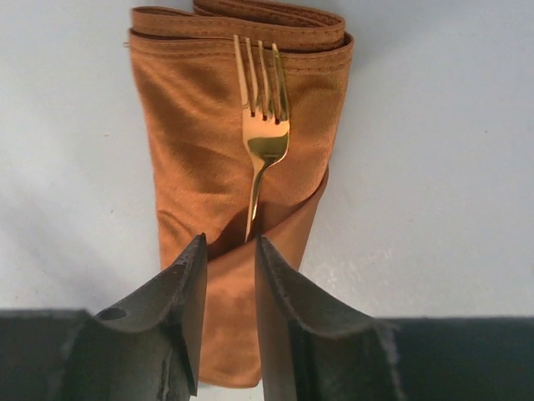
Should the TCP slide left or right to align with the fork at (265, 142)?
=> Right
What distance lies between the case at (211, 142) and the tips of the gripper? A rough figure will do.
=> 0.05 metres
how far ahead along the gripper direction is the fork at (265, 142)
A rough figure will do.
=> 0.04 metres
